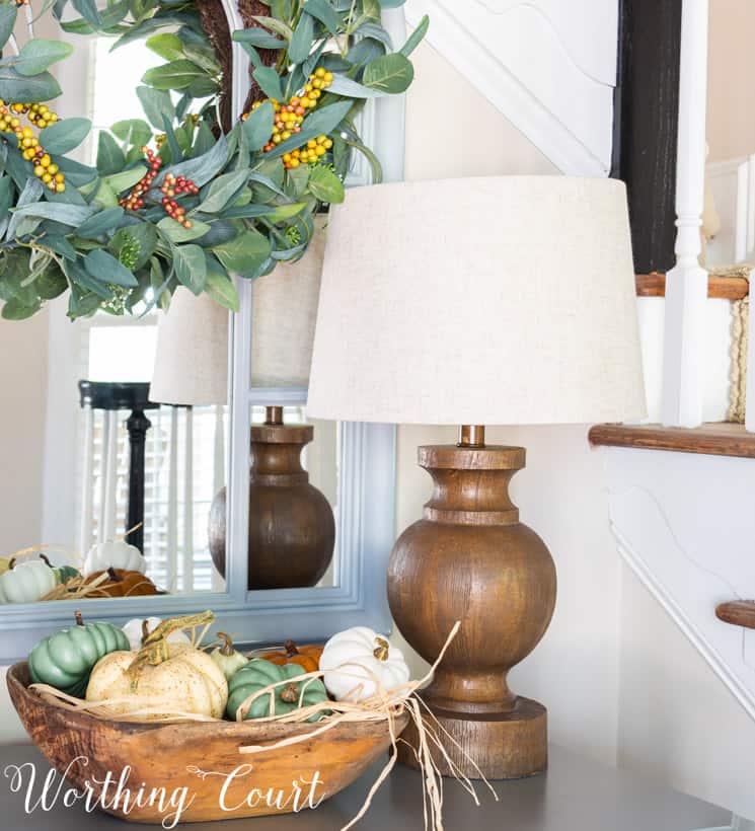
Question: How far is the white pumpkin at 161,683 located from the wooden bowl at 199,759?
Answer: 0.3 ft

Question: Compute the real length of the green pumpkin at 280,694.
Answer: 0.3 ft

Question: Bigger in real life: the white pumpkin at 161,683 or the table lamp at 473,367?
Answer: the table lamp

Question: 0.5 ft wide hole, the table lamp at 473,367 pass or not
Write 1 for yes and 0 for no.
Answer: 0

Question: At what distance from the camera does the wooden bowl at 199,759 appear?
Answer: 6.0 ft

